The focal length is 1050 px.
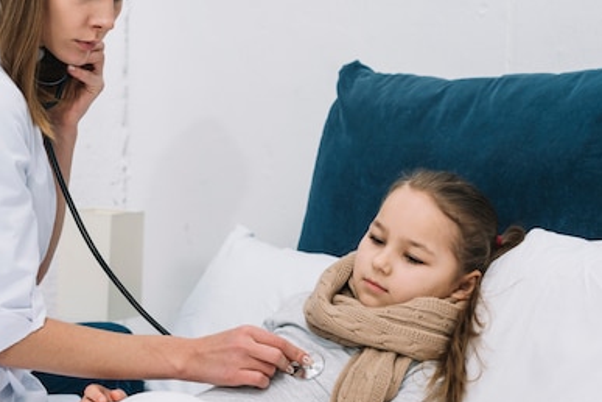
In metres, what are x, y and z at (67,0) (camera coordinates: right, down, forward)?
(-0.33, -0.28, 1.48)

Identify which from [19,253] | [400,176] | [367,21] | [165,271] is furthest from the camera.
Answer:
[165,271]

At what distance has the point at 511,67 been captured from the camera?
195cm

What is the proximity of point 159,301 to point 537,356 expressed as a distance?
4.94 ft

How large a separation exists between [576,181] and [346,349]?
0.41 m

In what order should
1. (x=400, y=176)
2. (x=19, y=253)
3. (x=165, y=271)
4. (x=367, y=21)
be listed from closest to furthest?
(x=19, y=253) → (x=400, y=176) → (x=367, y=21) → (x=165, y=271)

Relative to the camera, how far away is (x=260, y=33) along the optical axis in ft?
7.76

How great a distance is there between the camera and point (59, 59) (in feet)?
5.29

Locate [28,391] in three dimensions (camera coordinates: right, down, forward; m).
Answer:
(-0.41, 0.28, 1.56)

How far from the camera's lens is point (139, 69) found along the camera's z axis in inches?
103

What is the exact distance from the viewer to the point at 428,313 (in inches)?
55.9

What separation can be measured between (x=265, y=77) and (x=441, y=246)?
0.97 m

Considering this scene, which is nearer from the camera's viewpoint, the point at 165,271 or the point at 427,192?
the point at 427,192

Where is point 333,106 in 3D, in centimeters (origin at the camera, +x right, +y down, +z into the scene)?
(6, -17, 194)

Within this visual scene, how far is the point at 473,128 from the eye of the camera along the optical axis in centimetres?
165

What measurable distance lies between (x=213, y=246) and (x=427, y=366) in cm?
118

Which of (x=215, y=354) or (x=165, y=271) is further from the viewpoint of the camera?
(x=165, y=271)

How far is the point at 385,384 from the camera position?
1.38 metres

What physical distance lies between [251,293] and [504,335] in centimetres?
61

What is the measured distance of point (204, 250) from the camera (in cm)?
254

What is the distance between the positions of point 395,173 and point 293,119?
2.07 feet

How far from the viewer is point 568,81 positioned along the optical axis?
1.61 m
